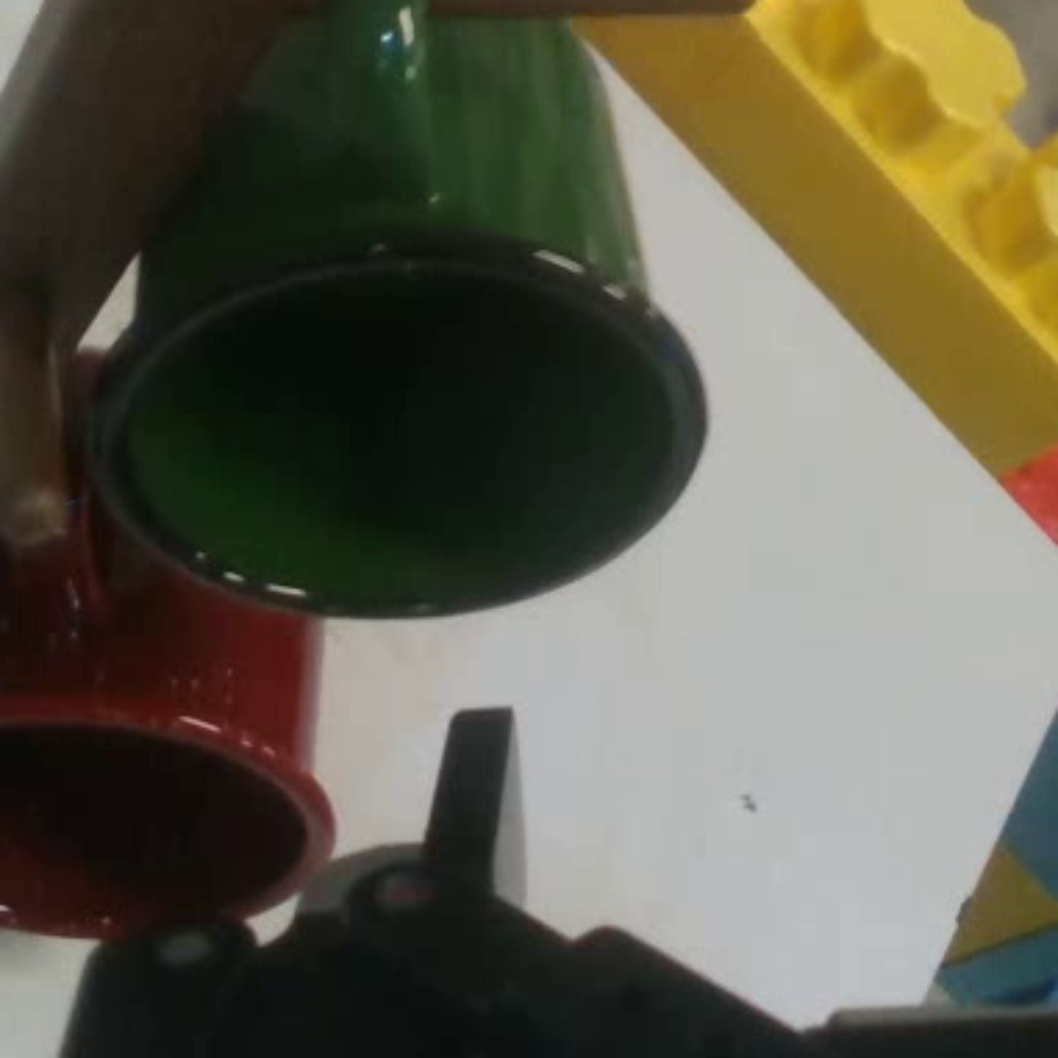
In pixel coordinates, is x of the red mug located at (81, 762) minus x of the green mug located at (395, 390) positive or negative? Answer: negative
With the gripper at the image centre, which of its sides is less likely to bump the red mug located at (81, 762), right or left? Answer: right
If this photo were flipped upside down, would the green mug located at (395, 390) appear above the red mug located at (81, 762)? Answer: no
